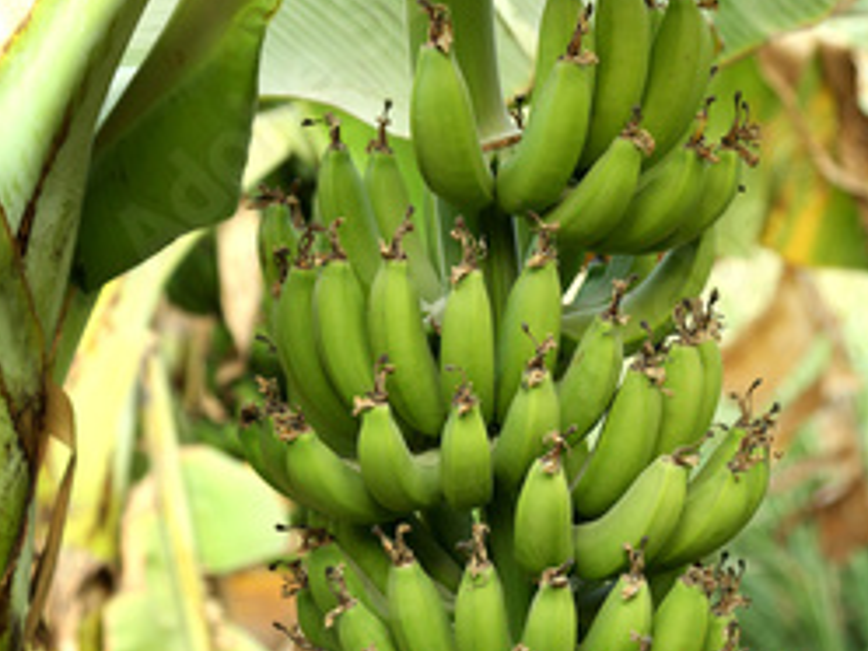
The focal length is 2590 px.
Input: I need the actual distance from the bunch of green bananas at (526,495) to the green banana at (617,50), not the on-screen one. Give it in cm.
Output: 25.2 centimeters
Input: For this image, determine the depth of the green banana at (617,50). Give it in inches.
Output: 55.2 inches
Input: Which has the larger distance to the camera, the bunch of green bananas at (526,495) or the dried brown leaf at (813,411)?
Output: The dried brown leaf
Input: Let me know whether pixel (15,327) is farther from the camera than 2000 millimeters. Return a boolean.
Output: False
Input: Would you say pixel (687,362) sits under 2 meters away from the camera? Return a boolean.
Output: True
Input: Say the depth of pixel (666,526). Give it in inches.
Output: 54.3 inches
